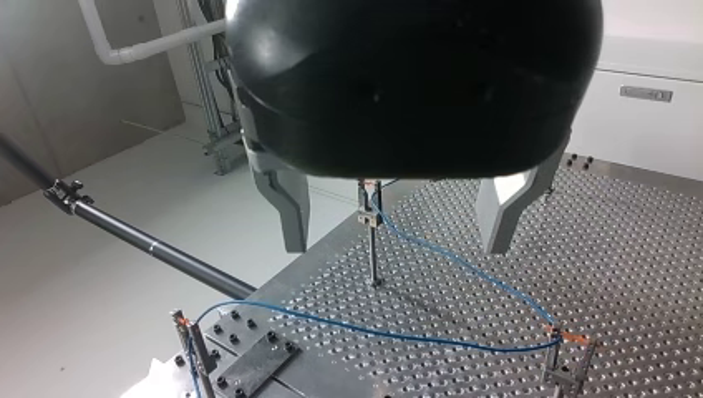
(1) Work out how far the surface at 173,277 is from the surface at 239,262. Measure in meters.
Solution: It comes to 0.24 m.
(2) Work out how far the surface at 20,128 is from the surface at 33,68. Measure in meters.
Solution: It comes to 0.28 m.
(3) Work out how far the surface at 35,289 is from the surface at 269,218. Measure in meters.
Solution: It comes to 0.89 m.
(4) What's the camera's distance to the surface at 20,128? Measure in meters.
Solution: Roughly 2.35 m.
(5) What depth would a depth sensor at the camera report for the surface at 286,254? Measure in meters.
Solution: The depth is 1.92 m.
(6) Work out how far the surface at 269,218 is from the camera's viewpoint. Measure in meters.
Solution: Looks like 2.13 m.
